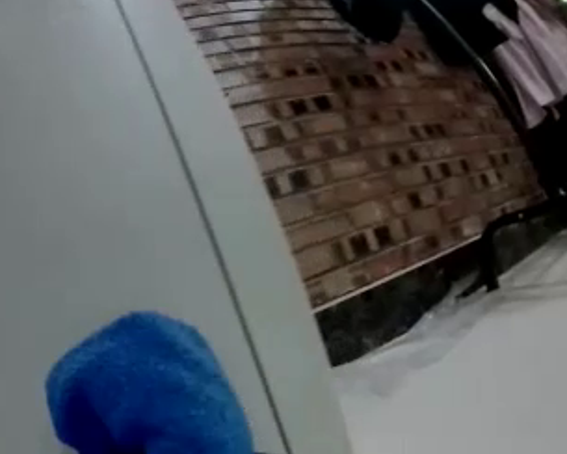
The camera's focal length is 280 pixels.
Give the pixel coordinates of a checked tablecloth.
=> Not in frame.
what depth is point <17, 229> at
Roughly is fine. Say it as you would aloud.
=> Nine centimetres.
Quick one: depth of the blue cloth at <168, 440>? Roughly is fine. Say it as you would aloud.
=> Six centimetres.
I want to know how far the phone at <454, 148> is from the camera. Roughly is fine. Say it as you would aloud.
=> Not in this picture.
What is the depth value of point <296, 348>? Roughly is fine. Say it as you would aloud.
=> Eleven centimetres.
